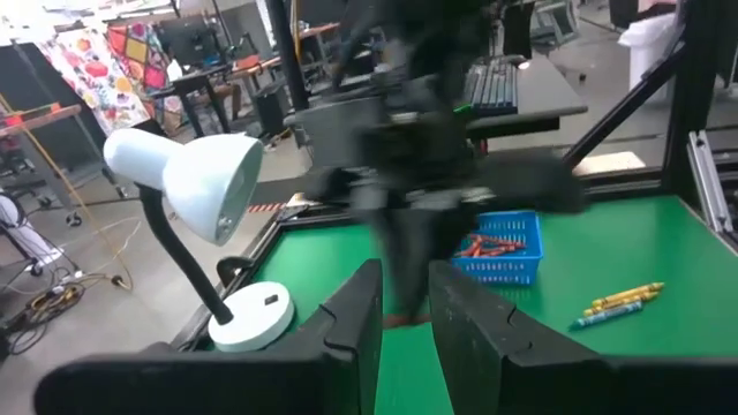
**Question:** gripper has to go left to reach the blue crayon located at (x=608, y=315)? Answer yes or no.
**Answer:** no

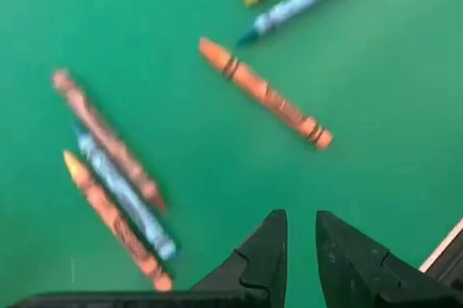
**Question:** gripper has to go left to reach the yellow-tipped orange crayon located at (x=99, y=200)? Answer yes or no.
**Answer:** yes

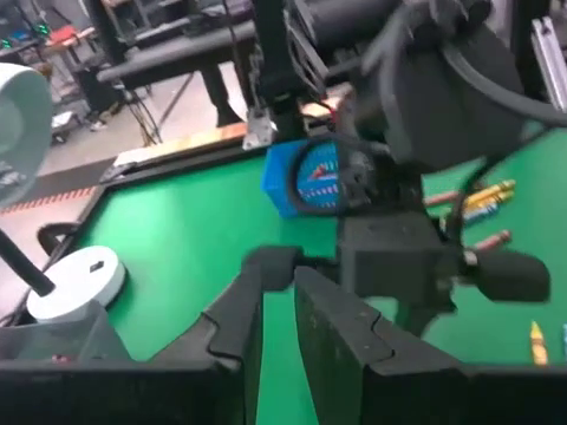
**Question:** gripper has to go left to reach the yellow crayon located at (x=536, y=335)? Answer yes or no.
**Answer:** no

